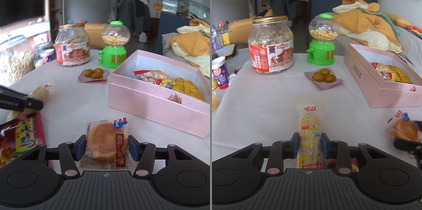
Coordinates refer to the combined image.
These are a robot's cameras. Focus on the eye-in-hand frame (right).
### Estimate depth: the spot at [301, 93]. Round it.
approx. 24 centimetres

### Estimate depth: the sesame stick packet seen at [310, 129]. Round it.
approx. 14 centimetres

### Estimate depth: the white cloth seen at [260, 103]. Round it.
approx. 21 centimetres

